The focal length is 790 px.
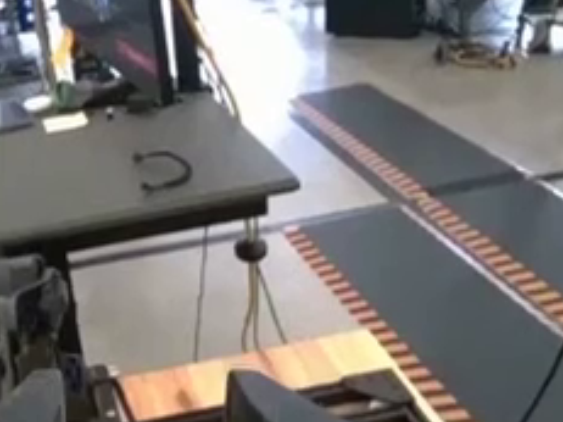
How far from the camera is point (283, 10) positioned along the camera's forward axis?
6.39 metres

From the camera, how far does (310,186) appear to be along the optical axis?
3.60 meters

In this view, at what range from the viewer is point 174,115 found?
1437mm

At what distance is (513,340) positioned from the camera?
2572mm

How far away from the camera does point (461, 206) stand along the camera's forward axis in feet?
11.22

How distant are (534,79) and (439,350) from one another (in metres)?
2.68

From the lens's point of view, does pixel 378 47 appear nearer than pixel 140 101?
No

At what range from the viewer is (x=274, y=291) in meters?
2.83

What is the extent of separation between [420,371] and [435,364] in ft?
0.20

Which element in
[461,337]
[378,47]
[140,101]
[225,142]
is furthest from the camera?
[378,47]

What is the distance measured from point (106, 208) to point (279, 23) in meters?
5.32

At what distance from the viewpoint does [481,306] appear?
2751 millimetres

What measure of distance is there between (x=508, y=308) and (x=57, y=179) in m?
1.90

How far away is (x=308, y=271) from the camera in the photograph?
294.8 centimetres

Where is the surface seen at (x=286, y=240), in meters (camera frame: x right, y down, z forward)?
(0.005, 0.115, 3.163)

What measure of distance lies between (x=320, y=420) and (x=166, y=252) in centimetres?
294.8

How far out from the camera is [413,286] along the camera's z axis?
9.381 ft

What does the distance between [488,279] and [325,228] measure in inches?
25.76

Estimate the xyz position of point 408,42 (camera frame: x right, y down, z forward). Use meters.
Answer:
(0.782, -1.097, 5.634)

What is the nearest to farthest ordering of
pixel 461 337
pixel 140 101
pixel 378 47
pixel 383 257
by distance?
1. pixel 140 101
2. pixel 461 337
3. pixel 383 257
4. pixel 378 47

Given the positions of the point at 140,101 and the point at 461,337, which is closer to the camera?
the point at 140,101

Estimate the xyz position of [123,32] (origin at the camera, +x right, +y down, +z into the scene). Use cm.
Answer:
(-22.9, -25.8, 113.8)
